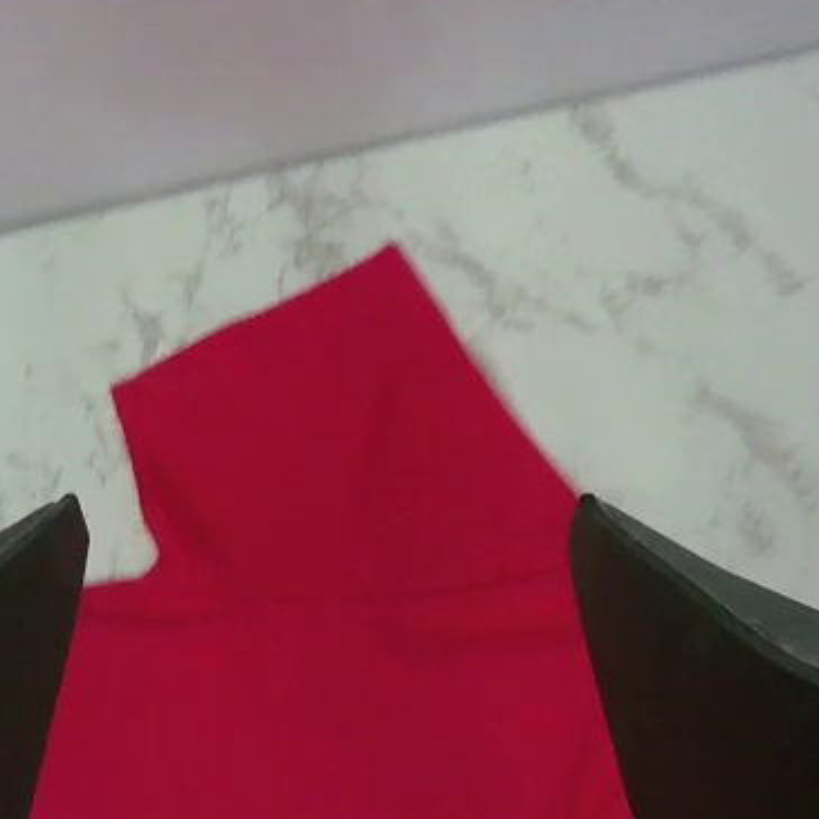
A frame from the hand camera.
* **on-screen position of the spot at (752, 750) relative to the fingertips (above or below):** below
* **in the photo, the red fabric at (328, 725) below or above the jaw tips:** below
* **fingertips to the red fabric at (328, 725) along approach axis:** 5.8 centimeters
